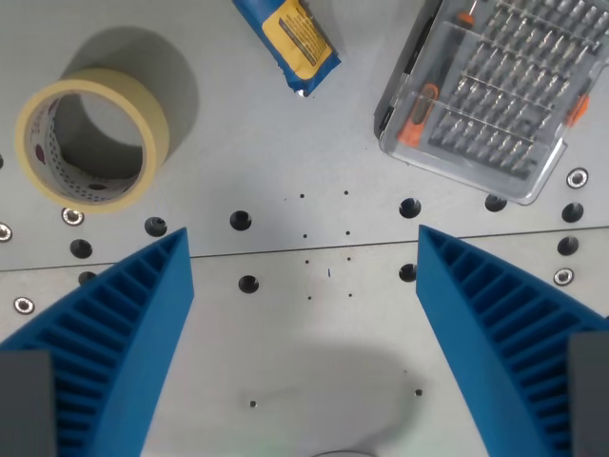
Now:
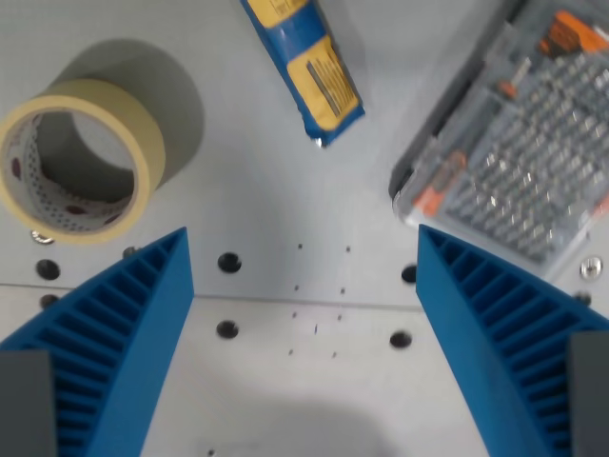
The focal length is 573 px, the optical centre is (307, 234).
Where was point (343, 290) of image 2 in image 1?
[348, 232]
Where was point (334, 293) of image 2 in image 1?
[340, 236]
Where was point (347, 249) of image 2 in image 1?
[345, 192]
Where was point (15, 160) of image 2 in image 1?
[38, 146]
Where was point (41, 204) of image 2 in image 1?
[65, 183]
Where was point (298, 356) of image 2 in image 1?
[316, 301]
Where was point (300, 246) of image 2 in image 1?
[301, 195]
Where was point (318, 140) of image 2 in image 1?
[300, 91]
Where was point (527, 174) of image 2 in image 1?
[498, 95]
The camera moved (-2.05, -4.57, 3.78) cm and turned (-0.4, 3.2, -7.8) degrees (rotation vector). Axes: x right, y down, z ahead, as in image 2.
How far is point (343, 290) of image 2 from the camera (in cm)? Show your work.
Same point in image 1: (348, 232)
Lens distortion: small
Without the rotation = (348, 232) rotated by (0.4, -3.2, 7.8) degrees = (316, 231)
Parallax in y = 231 − 290 = -59 px
Pixels from centre = 231 − 234 = -3 px
Depth = (focal length × move down − pixels from centre × move ahead) / parallax = (573 × (-4.57) − (-3) × 3.78) / (-59) = (-2618.61 − (-11.34)) / (-59) = -2607.27 / (-59) = 44.2 cm
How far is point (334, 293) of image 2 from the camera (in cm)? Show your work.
Same point in image 1: (340, 236)
Lens distortion: small
Without the rotation = (340, 236) rotated by (0.4, -3.2, 7.8) degrees = (308, 234)
Parallax in y = 234 − 293 = -59 px
Pixels from centre = 234 − 234 = 0 px
Depth = (focal length × move down − pixels from centre × move ahead) / parallax = (573 × (-4.57) − 0 × 3.78) / (-59) = (-2618.61 − 0) / (-59) = -2618.61 / (-59) = 44.4 cm
